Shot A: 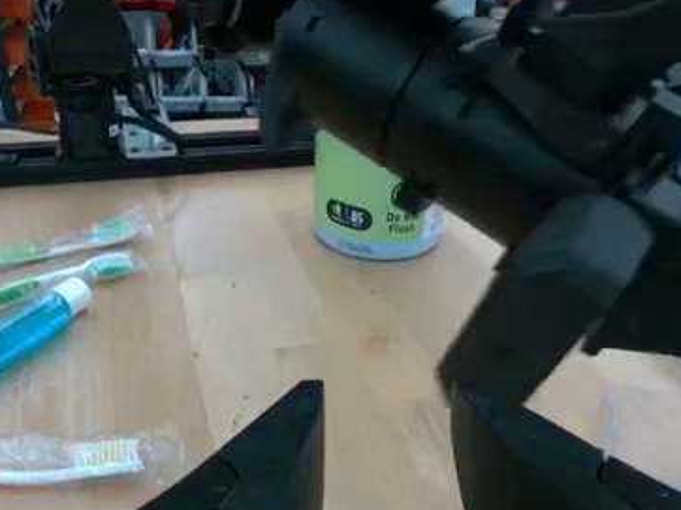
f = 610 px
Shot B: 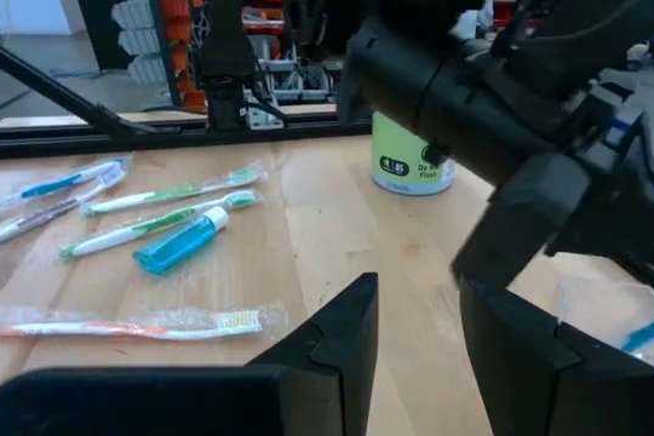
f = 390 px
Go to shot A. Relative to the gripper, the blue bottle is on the left.
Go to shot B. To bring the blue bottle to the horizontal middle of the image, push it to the right.
